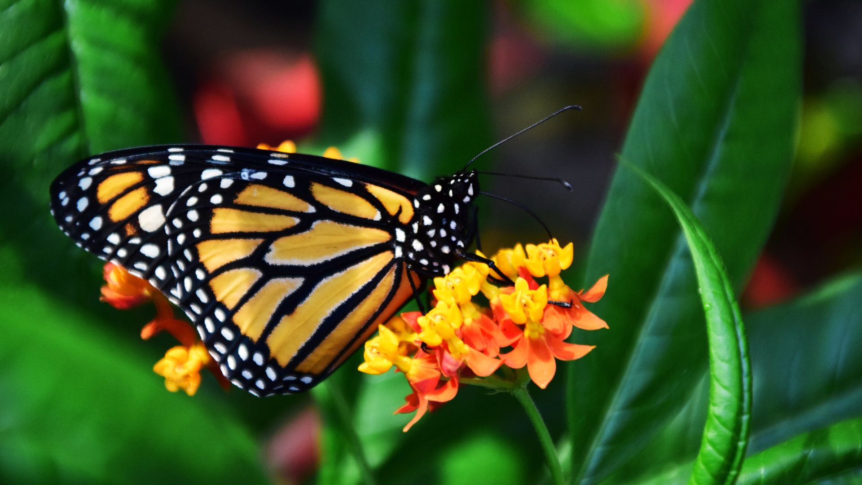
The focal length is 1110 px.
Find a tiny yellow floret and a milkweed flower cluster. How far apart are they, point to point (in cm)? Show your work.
Tiny yellow floret: pixel (525, 302), depth: about 14.2 cm
Milkweed flower cluster: pixel (490, 327), depth: about 14.5 cm
Difference across the image: about 0.6 cm
Depth difference = 14.5 - 14.2 = 0.3 cm
Straight-line distance = sqrt(difference across the image^2 + depth difference^2) = sqrt(0.6^2 + 0.3^2) = 0.7 cm
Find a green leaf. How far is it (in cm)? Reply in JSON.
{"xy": [722, 352], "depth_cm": 12.1}
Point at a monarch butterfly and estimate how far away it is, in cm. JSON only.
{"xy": [270, 244], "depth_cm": 17.3}
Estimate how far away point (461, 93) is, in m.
0.195
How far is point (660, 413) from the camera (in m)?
0.160
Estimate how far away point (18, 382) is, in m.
0.098
